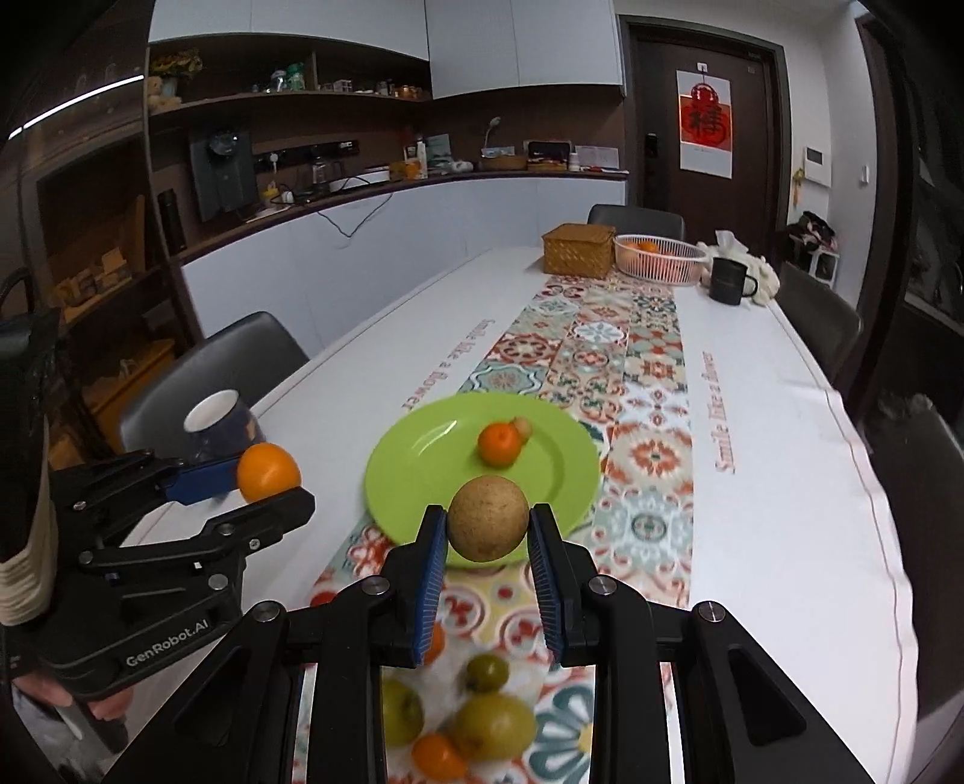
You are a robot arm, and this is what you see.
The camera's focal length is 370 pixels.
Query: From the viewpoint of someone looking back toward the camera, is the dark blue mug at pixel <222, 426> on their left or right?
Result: Right.
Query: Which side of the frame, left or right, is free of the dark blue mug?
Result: Right.
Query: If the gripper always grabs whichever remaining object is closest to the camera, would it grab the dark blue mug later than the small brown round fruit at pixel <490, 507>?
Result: Yes.
